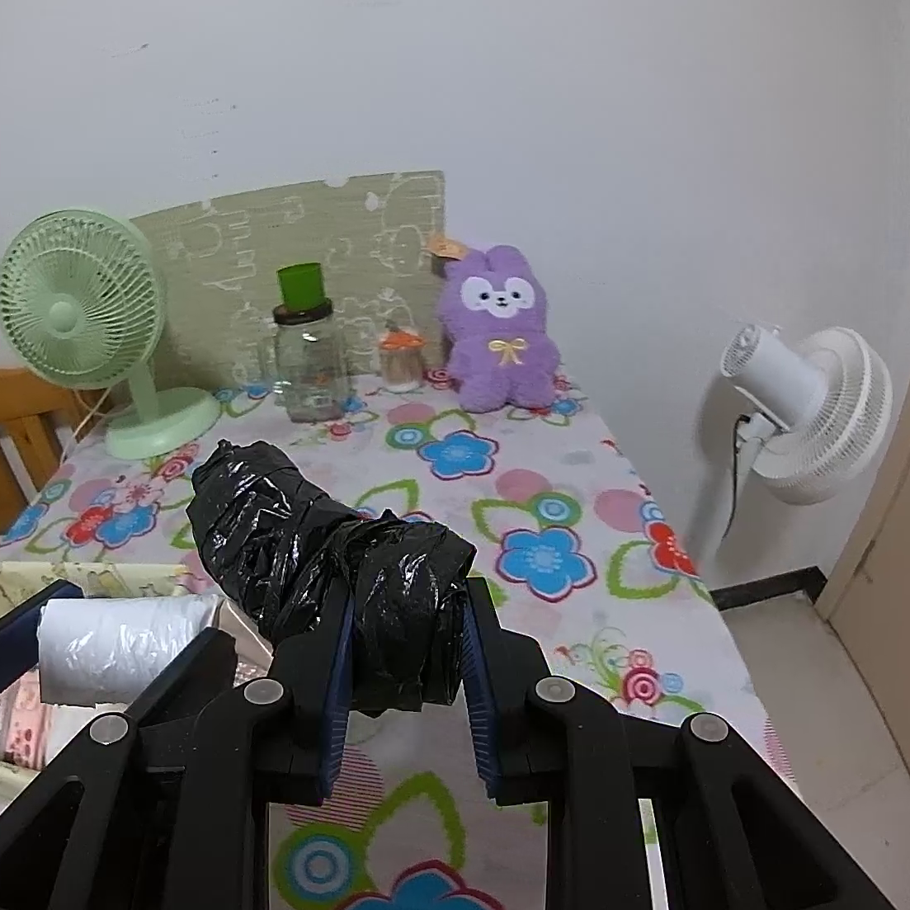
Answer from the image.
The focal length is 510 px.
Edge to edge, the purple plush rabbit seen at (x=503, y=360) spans 0.121 m.
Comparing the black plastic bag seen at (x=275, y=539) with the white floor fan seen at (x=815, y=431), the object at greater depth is the white floor fan.
